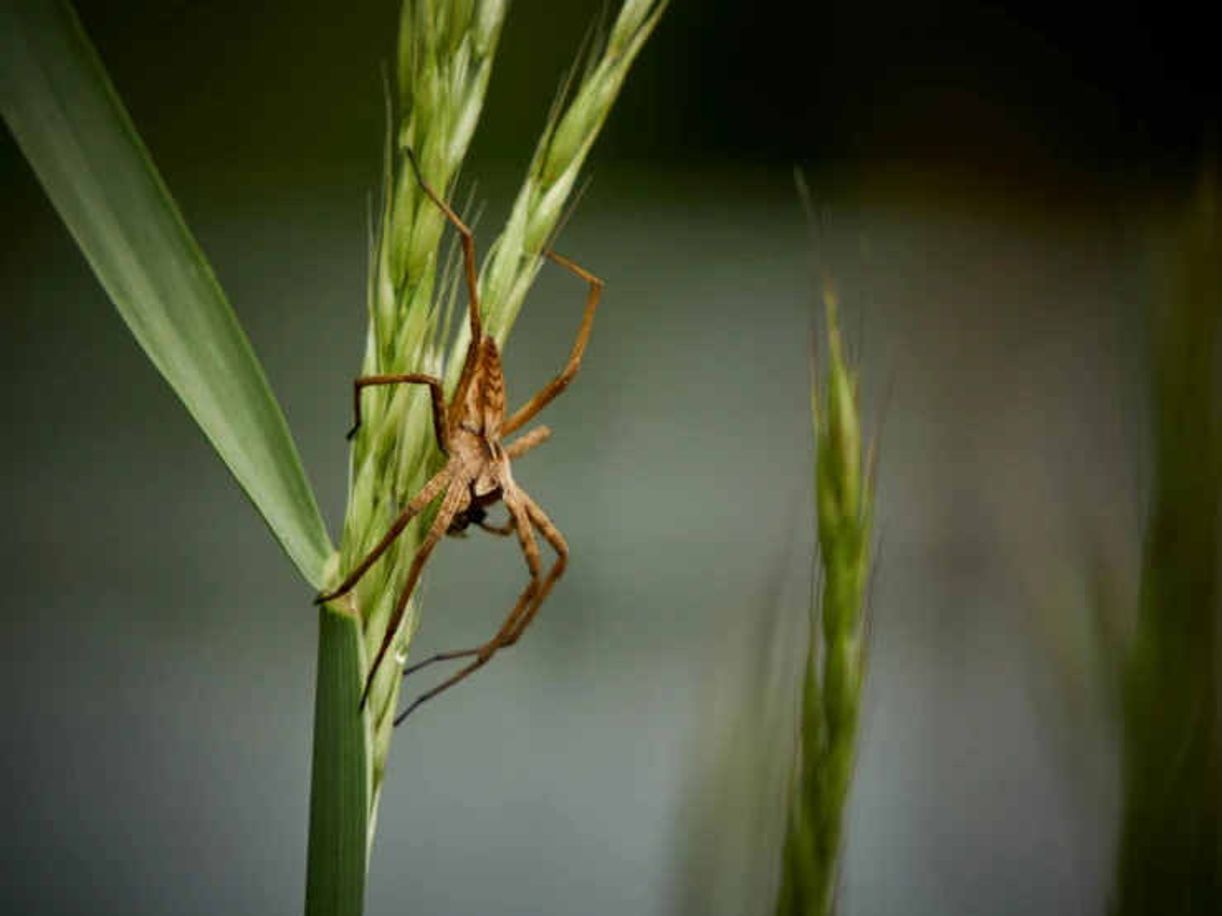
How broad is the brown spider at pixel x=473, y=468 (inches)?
about 0.7 in
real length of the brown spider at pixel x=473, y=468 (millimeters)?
about 38 mm
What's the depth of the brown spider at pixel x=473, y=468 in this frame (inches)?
about 2.6 in
